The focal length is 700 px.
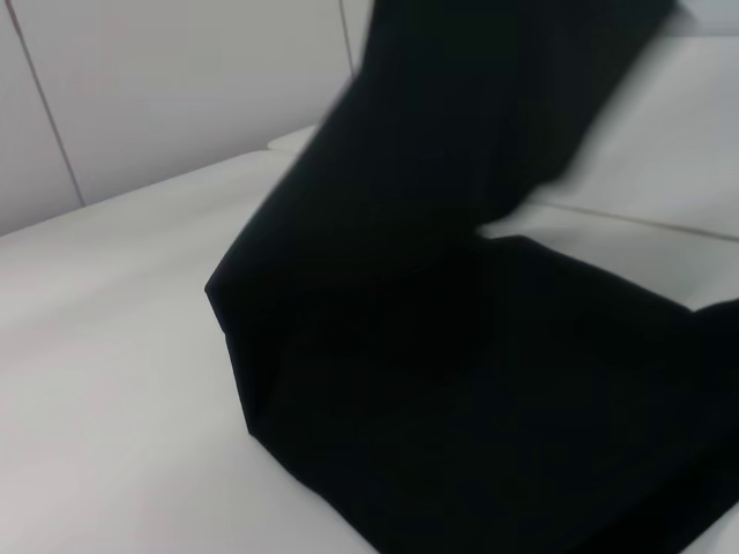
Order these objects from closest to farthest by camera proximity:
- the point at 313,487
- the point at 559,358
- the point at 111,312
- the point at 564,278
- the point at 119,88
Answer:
1. the point at 313,487
2. the point at 559,358
3. the point at 564,278
4. the point at 111,312
5. the point at 119,88

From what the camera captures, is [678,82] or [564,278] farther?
[678,82]

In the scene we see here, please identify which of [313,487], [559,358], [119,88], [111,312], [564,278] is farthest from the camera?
[119,88]

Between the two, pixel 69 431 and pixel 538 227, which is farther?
pixel 538 227

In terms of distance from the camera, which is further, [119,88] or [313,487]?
[119,88]

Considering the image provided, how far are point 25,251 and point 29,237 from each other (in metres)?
0.042

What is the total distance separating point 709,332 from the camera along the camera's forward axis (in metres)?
0.350

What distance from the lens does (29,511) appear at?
0.326 metres

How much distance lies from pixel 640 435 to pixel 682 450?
0.018 m

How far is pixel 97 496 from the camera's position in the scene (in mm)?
327

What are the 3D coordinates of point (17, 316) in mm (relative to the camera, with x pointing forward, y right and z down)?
(536, -272, 29)

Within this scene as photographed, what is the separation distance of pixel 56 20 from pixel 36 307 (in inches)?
15.14

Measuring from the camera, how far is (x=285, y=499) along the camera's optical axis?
0.299 meters

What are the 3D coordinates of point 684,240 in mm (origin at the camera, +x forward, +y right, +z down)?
(456, 199, -25)

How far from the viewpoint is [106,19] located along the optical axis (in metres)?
0.795

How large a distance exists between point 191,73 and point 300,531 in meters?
0.712

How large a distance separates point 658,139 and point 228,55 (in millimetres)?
527

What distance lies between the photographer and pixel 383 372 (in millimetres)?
365

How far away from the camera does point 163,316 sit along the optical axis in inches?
19.38

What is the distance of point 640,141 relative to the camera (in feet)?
2.145

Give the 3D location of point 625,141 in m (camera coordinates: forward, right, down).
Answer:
(0.662, 0.233, -0.129)

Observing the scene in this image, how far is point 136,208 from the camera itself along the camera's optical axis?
29.06 inches

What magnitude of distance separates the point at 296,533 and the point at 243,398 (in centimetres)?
10.7
